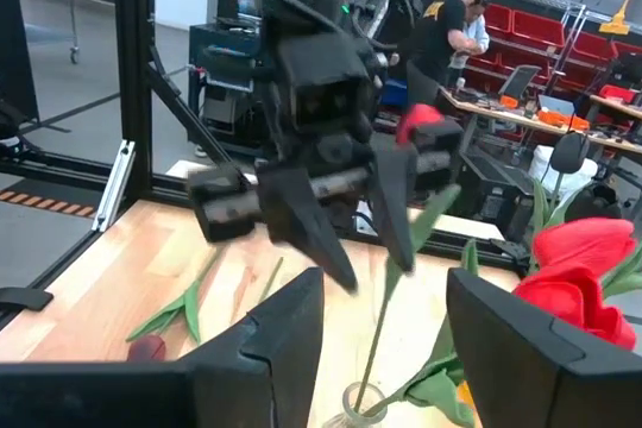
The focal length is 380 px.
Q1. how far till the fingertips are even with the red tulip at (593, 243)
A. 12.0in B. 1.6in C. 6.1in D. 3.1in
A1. D

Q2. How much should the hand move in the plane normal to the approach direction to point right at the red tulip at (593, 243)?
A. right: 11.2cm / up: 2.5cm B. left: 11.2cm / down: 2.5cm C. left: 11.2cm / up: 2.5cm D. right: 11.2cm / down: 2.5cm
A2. D

